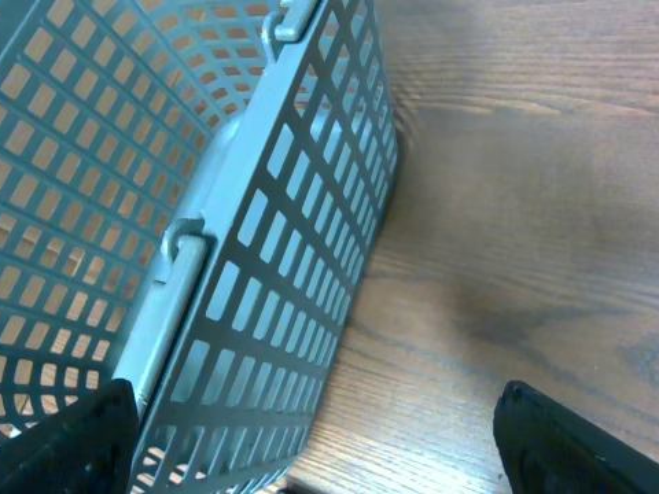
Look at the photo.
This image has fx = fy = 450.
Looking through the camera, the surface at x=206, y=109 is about 19.5 inches away.
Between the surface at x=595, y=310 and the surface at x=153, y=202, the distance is 16.5 inches.
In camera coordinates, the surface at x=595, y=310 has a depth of 14.1 inches.
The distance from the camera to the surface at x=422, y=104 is 19.2 inches.
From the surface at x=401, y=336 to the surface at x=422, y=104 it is 9.9 inches.
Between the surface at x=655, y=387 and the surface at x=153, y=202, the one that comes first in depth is the surface at x=655, y=387.
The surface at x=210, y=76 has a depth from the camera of 18.5 inches.
